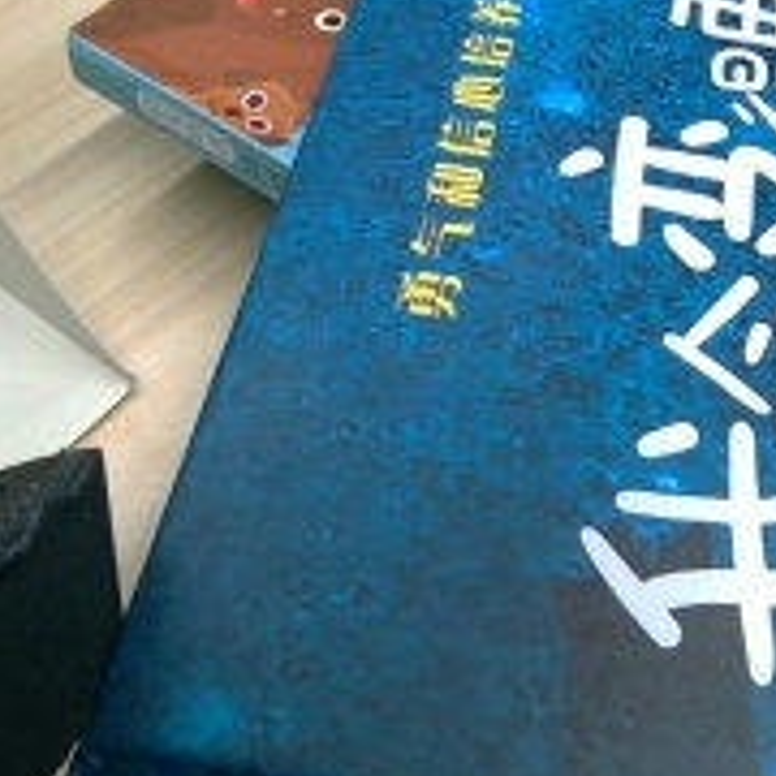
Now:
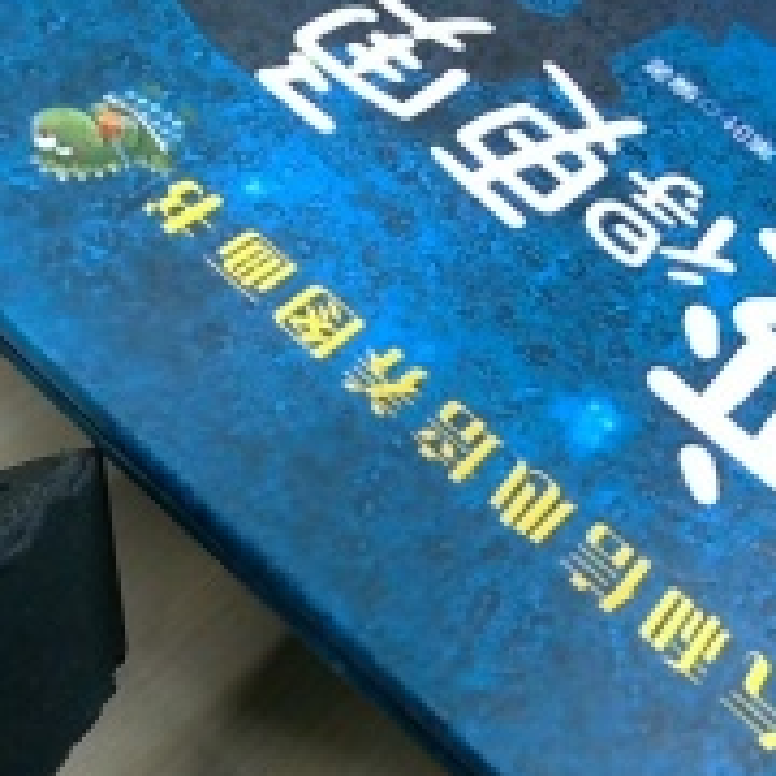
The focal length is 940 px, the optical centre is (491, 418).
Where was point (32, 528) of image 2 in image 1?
on the gripper
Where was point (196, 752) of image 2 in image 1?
out of view
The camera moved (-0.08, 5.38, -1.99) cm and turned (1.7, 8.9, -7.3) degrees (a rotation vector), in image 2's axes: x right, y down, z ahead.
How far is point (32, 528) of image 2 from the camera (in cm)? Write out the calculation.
Match in image 1: it moves with the camera, so can't triangulate
Depth by eye ≈ 6.9 cm
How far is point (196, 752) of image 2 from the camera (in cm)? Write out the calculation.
Match in image 1: out of view, so can't triangulate
Depth by eye ≈ 11.4 cm
